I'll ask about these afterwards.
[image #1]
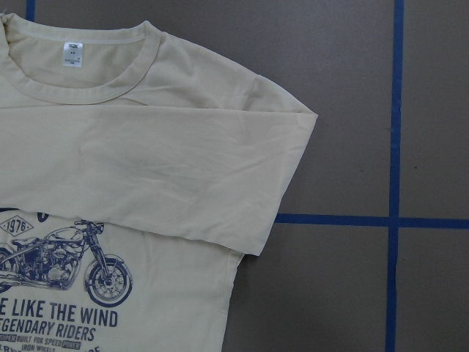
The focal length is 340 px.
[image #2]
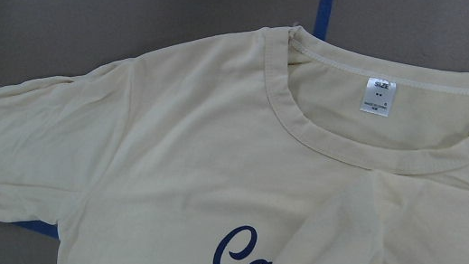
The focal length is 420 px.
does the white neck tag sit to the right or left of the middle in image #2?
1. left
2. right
2
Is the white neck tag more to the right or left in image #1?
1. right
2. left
2
